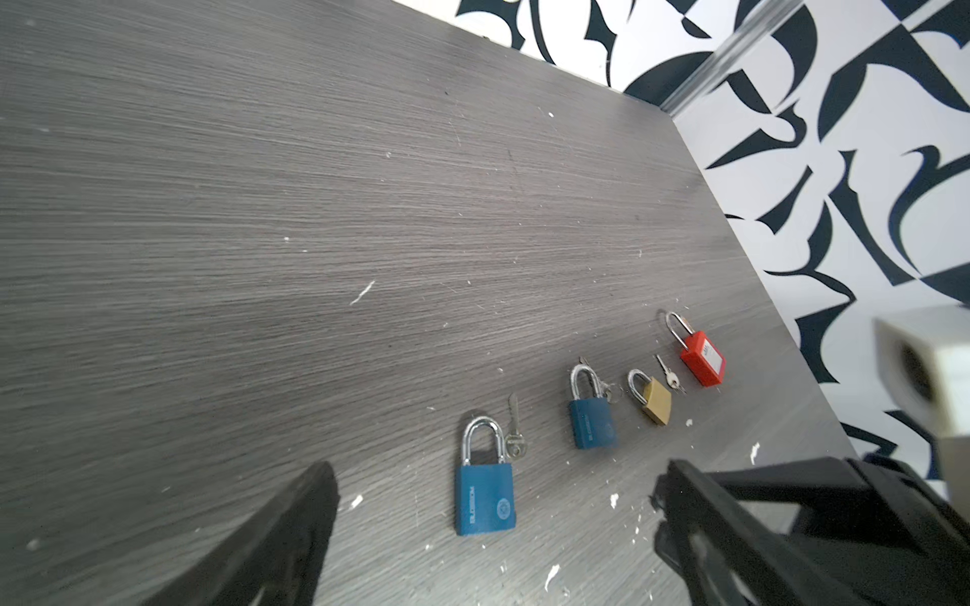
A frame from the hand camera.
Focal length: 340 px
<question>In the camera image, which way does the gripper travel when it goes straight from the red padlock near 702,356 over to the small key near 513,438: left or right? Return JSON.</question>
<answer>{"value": "left"}</answer>
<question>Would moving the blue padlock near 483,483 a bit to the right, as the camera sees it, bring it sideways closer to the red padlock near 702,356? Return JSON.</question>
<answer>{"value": "yes"}</answer>
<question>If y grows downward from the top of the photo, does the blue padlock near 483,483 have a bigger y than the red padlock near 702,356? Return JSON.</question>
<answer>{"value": "yes"}</answer>
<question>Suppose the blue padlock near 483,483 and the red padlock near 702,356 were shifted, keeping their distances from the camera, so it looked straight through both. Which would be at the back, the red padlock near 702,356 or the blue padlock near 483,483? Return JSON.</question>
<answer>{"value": "the red padlock"}</answer>
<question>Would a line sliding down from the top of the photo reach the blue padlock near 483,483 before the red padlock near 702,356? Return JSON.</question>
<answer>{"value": "no"}</answer>
